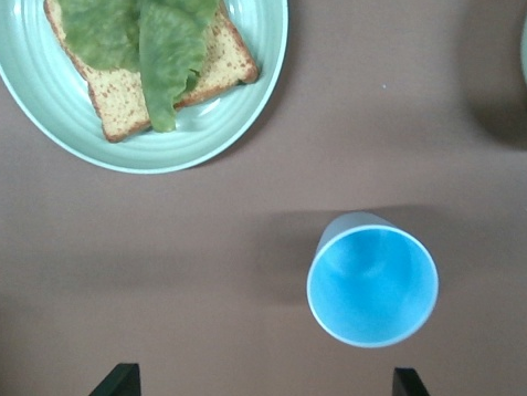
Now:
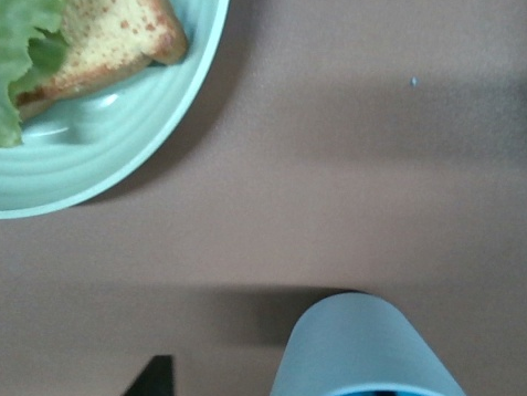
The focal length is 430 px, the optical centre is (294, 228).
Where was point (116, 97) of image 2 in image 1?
[217, 103]
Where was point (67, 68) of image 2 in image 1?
[198, 88]
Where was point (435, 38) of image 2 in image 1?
[395, 62]
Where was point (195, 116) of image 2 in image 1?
[261, 112]
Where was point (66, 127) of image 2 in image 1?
[187, 122]
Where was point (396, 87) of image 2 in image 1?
[374, 90]
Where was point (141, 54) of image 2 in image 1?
[238, 79]
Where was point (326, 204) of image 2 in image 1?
[338, 159]
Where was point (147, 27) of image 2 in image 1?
[241, 65]
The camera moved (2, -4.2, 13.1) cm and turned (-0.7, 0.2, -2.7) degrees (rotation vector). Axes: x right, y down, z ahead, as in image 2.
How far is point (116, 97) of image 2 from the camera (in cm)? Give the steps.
Match in image 1: (217, 103)
Lens distortion: small
Corrected for the turn = (217, 103) rotated by (0.7, -0.2, 2.7) degrees = (221, 94)
Disparity in x = 221 - 116 = 105 px
Pixels from centre = 221 - 294 = -73 px
Depth = (focal length × move right - pixels from centre × move ahead) / disparity = (430 × 2 - (-73) × 13.1) / 105 = (860 - (-956.3)) / 105 = 1816.3 / 105 = 17.3 cm
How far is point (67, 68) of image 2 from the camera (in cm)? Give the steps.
Match in image 1: (198, 88)
Lens distortion: small
Corrected for the turn = (198, 88) rotated by (0.7, -0.2, 2.7) degrees = (203, 78)
Disparity in x = 203 - 67 = 136 px
Pixels from centre = 203 - 294 = -91 px
Depth = (focal length × move right - pixels from centre × move ahead) / disparity = (430 × 2 - (-91) × 13.1) / 136 = (860 - (-1192.1)) / 136 = 2052.1 / 136 = 15.1 cm
